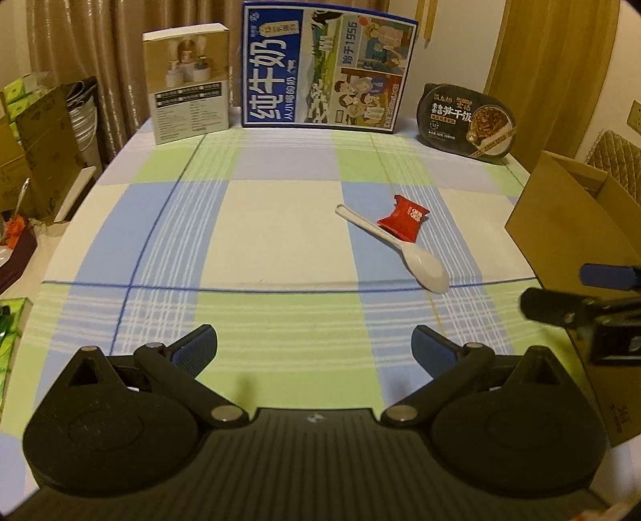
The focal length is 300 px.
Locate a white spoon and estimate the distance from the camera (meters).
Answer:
(405, 249), 0.286 meters

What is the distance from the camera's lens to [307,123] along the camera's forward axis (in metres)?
0.48

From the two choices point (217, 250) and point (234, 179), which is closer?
point (217, 250)

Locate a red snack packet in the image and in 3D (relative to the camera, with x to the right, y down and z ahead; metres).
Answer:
[404,217], at (0.097, -0.040, 0.314)

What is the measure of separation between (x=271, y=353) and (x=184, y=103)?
0.39 m

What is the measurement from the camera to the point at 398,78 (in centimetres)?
42.8

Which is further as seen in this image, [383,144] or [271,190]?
[383,144]

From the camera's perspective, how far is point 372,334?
23.7cm

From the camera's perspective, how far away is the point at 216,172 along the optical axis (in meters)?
0.37

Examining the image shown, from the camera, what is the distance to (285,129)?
1.565 ft

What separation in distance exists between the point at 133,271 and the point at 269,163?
0.23 m

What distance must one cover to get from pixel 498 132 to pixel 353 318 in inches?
18.51

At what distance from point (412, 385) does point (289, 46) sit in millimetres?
463

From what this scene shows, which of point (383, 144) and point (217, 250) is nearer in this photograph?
point (217, 250)

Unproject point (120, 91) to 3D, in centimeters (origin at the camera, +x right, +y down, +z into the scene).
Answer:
(-91.3, -76.7, 103.1)

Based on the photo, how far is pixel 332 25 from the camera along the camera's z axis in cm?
35.4

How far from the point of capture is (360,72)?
1.371 ft

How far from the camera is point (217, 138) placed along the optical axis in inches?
17.39

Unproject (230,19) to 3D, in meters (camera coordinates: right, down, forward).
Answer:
(-0.351, -0.986, 0.929)
